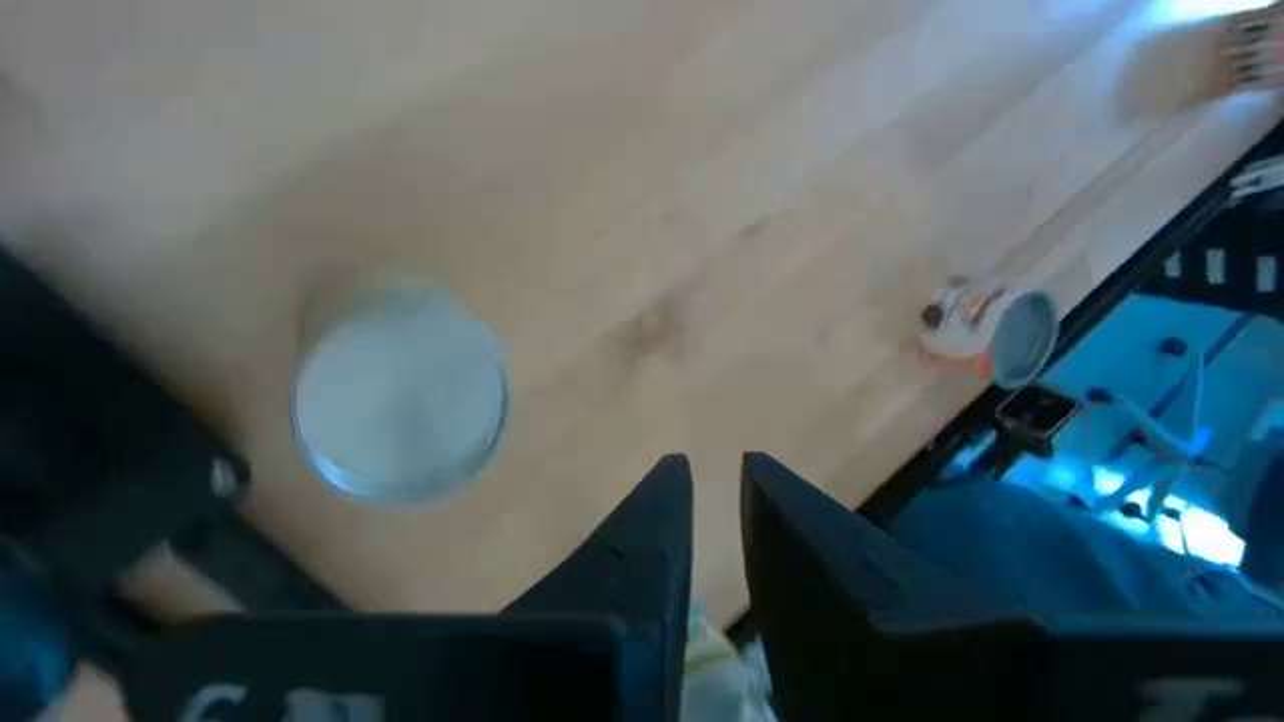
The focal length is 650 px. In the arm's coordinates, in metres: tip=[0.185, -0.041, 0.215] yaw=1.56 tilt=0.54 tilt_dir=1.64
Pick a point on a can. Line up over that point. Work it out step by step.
Can: pixel (988, 319)
Going straight down, the gripper lands at: (418, 281)
Gap right in the image ≈ 0.323 m
Gap up in the image ≈ -0.044 m
Image right, in the arm's axes = (cos(yaw), sin(yaw)) = (cos(1.56), sin(1.56)) = (0.011, 1.000)
Image up, in the arm's axes = (-sin(yaw), cos(yaw)) = (-1.000, 0.011)
Move = gap right * image right + gap up * image up = 0.323 * (0.011, 1.000) + (-0.044) * (-1.000, 0.011) = (0.048, 0.323) m
Target = tip + move = (0.185, -0.041) + (0.048, 0.323) = (0.233, 0.282) m
Distance to move = sqrt(0.048^2 + 0.323^2) = 0.327 m
Already lined up (within 0.02 m)? 0.327 >= 0.02, so no
